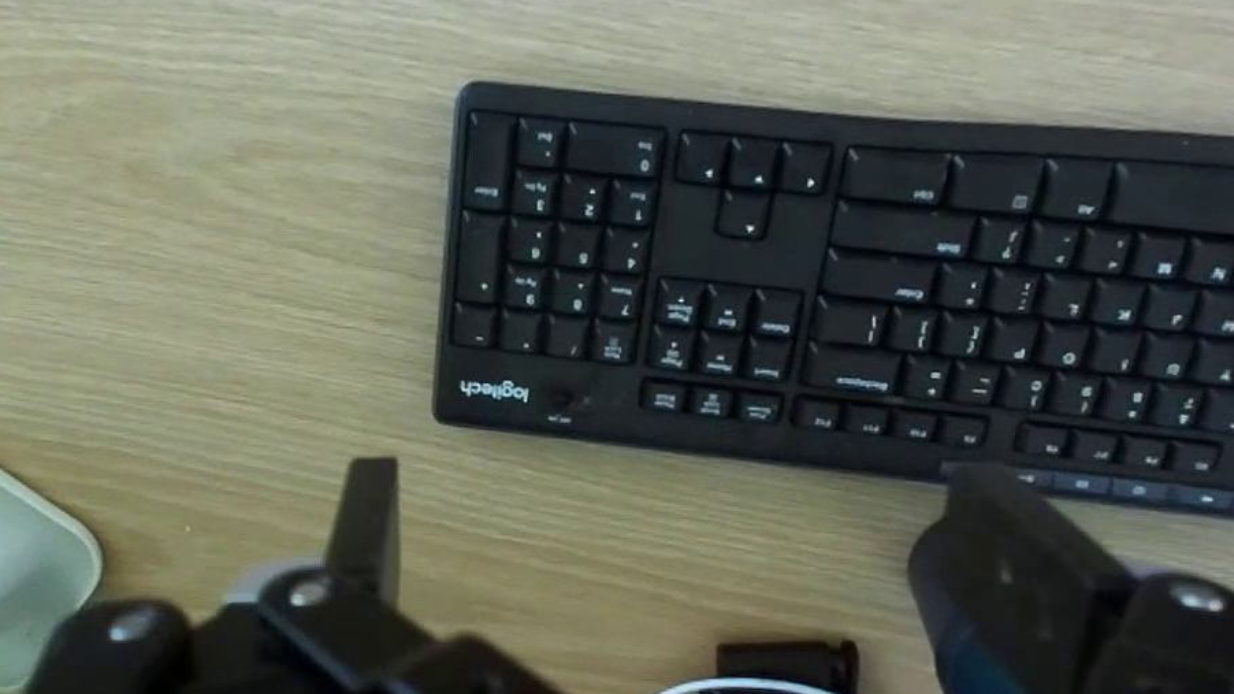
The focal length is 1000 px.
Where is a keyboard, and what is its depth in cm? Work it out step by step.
Location: (814, 289)
Opposite edges: (895, 476), (929, 121)
Size in pixels = sqrt((929 - 895)**2 + (476 - 121)**2) = 357 px
Actual size ~ 14.2 cm
Distance = focal length * actual size / size in pixels = 1000 * 14.2 / 357 = 39.8 cm
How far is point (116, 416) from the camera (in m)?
0.47
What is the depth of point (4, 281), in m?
0.45
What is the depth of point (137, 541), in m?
0.49
